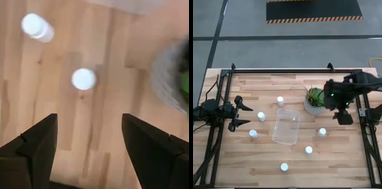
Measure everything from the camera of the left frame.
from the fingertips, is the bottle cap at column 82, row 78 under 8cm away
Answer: no
